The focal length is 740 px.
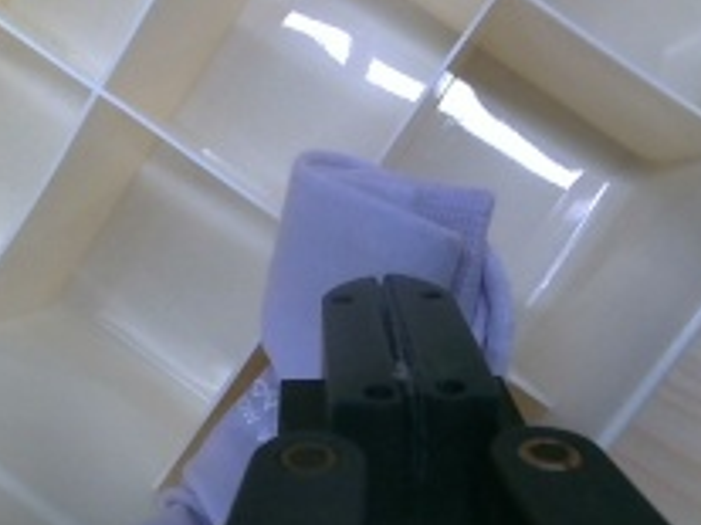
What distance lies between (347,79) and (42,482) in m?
0.12

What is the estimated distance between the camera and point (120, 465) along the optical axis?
0.505 feet

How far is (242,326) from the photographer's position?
0.20 m

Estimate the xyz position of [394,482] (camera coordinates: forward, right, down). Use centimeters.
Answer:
(8.1, 0.5, 2.4)

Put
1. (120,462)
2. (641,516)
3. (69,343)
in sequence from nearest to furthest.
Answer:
(641,516) < (120,462) < (69,343)

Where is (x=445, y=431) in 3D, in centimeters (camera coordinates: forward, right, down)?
(8.0, 1.0, 1.8)

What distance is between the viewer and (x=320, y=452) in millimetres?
70

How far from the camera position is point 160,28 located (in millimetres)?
161

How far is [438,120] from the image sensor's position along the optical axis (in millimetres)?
196

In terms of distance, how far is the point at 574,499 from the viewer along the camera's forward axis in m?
0.06

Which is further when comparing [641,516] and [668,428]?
[668,428]

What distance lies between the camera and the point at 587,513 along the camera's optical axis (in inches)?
2.45

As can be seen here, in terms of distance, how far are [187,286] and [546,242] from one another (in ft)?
0.32

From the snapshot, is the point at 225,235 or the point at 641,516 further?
the point at 225,235

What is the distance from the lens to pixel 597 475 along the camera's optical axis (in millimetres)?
67

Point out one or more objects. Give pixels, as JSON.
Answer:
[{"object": "cloth", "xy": [364, 252]}]

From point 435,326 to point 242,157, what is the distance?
0.12 metres
